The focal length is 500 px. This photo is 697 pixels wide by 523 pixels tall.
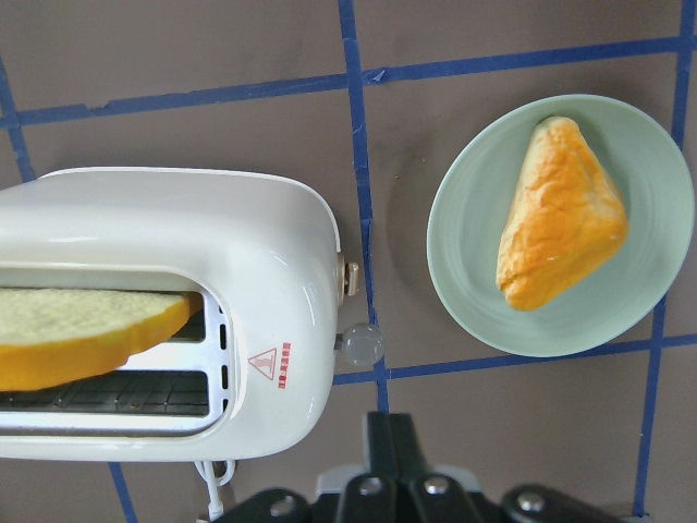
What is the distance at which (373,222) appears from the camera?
0.390m

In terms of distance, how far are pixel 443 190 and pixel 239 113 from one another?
157mm

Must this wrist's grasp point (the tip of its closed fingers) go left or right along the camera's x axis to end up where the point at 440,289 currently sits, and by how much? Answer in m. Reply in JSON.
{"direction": "right", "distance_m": 0.054}

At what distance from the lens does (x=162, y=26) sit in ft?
1.120

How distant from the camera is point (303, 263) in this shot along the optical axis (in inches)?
9.54

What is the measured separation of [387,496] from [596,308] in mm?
353

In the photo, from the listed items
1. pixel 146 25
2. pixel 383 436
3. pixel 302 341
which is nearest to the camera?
pixel 383 436

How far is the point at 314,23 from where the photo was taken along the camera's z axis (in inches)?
13.53

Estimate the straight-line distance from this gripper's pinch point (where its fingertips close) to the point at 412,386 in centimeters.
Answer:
28.4

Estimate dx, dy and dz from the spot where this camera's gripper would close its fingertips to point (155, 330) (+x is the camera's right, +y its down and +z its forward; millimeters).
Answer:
(-92, -30, 45)

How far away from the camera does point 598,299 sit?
407 millimetres

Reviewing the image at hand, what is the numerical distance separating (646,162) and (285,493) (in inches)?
14.46

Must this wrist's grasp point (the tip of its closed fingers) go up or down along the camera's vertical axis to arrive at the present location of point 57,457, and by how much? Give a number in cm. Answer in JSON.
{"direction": "down", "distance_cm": 4.2}

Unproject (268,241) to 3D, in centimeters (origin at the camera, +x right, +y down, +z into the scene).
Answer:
(-4.0, -0.8, 23.4)

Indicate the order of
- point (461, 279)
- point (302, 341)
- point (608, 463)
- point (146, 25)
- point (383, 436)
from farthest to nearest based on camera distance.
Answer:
point (608, 463) → point (461, 279) → point (146, 25) → point (302, 341) → point (383, 436)

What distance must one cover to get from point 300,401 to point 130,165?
9.09 inches

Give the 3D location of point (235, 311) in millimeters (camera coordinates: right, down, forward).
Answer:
(-55, 24, 232)

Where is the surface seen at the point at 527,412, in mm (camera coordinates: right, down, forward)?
(154, 138, 449)

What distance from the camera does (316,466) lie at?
46.2 cm

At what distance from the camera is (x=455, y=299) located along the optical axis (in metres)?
0.395

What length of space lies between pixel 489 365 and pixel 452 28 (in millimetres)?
269

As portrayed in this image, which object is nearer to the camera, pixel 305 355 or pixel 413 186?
pixel 305 355

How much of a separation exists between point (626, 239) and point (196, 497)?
1.439 ft

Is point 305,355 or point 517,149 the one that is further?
point 517,149

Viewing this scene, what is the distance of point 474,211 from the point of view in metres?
0.385

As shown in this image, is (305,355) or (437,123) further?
(437,123)

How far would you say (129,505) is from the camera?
469 mm
